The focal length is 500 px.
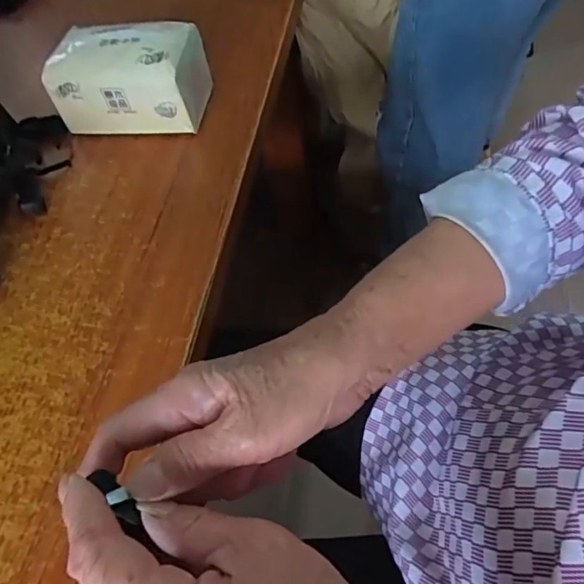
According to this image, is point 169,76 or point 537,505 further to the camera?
point 169,76

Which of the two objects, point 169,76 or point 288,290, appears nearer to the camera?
point 169,76

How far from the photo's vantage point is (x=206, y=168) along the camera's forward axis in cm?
46.7

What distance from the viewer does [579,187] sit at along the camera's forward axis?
273 millimetres

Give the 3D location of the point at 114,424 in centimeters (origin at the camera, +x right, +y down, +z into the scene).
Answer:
(-8.0, 6.0, 22.3)

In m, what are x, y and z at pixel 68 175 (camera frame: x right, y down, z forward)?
(-0.216, -0.113, 0.479)

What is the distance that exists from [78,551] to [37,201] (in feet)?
1.20

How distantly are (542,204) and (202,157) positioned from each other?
309 millimetres

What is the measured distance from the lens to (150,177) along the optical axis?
46.4 centimetres

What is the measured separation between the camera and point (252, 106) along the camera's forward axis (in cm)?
49.4

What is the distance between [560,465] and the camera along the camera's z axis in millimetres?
264

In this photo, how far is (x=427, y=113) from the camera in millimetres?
720

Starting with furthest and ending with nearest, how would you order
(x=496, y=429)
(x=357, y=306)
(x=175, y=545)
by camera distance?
(x=496, y=429), (x=357, y=306), (x=175, y=545)

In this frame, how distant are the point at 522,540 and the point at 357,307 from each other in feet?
0.50

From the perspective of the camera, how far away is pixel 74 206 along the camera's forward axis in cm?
45.4

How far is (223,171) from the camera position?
459 millimetres

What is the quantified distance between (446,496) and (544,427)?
90mm

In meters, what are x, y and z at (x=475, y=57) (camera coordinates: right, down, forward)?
(0.246, -0.315, 0.666)

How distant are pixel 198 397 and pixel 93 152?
1.214 ft

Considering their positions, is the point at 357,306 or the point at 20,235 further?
the point at 20,235

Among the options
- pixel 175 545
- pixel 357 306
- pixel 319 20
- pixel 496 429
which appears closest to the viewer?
pixel 175 545

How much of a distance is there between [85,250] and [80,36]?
0.20 metres

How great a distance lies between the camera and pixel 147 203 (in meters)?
0.45
